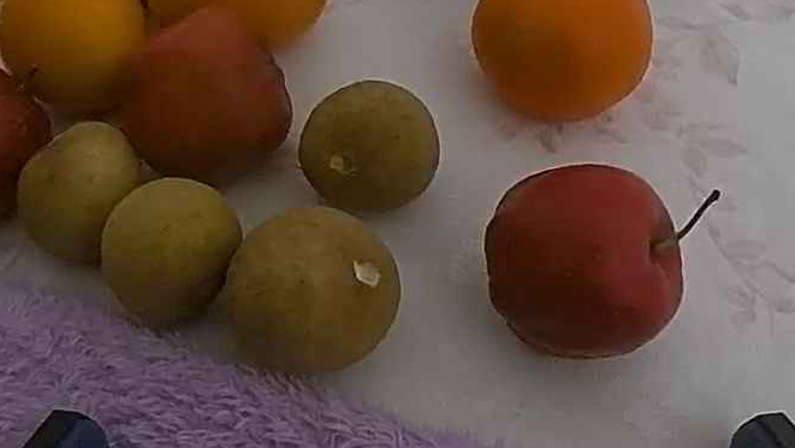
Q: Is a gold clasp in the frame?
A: Nope
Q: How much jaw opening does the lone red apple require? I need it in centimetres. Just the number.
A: 3.0
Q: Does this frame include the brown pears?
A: Yep
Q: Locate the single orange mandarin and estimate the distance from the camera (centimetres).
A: <562, 33>, 13.1cm
